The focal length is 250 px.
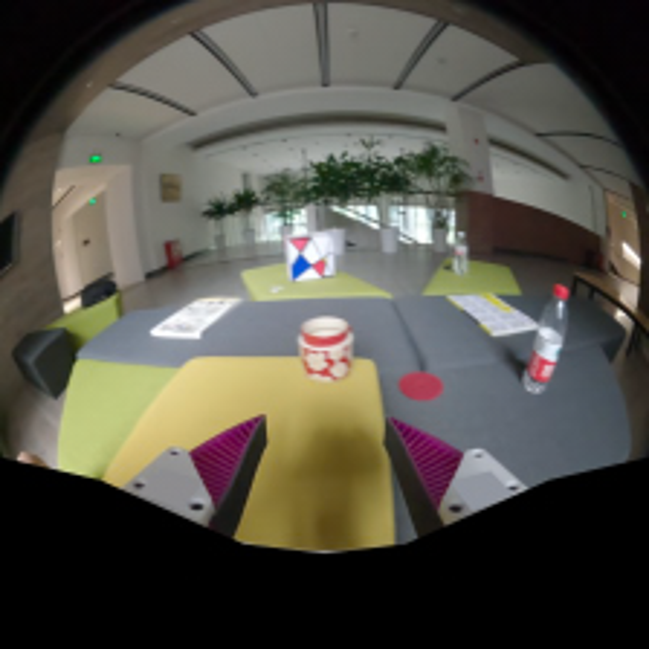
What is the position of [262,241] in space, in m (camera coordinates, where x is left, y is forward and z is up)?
(1.779, 6.802, 2.321)

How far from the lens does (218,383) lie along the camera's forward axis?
1.502ft

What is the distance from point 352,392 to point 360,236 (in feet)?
17.501

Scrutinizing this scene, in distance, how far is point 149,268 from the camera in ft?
13.493

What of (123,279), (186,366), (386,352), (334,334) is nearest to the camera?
(334,334)

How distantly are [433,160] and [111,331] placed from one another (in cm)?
442.7

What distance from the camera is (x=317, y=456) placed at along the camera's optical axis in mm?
305

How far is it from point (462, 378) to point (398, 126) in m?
6.398

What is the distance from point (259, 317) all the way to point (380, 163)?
3657mm

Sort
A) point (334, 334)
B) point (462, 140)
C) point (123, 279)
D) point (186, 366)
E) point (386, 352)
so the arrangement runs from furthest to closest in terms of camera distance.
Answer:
point (123, 279)
point (462, 140)
point (386, 352)
point (186, 366)
point (334, 334)

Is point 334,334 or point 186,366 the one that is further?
point 186,366

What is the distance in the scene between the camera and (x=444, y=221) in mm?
4027

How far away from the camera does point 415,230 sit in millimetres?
5438

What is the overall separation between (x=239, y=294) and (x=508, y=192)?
8713 millimetres

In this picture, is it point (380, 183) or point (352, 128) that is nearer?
point (380, 183)

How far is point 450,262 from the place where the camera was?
1436 mm

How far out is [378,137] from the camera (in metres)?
5.311

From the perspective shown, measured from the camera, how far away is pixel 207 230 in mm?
6035

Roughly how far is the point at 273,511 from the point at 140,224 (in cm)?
542.3

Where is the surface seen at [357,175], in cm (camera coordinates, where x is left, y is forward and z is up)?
(-50.1, 336.7, 225.9)

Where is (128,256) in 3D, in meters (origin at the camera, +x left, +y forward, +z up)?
(3.933, 3.784, 1.349)

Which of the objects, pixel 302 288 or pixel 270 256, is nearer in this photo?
pixel 302 288

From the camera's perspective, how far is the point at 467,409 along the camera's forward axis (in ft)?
1.274
